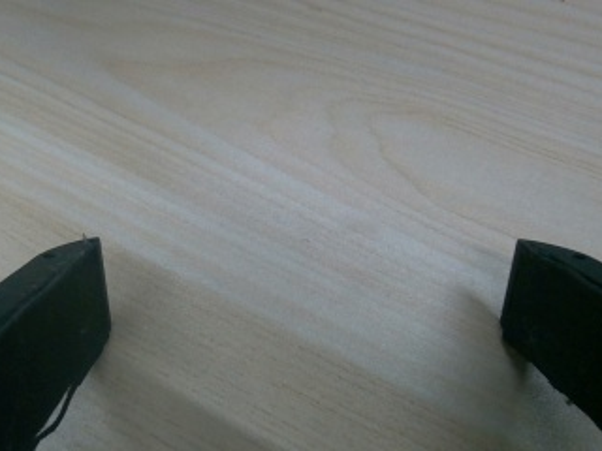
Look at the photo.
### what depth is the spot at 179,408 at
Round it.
Looks like 0.09 m.

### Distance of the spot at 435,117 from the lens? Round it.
Depth: 0.13 m.

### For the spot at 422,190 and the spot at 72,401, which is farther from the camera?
My answer is the spot at 422,190.

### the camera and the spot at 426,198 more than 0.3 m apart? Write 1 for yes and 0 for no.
0

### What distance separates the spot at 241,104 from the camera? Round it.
Somewhere near 0.13 m.

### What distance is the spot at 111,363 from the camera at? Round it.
The camera is 0.09 m from the spot at 111,363.

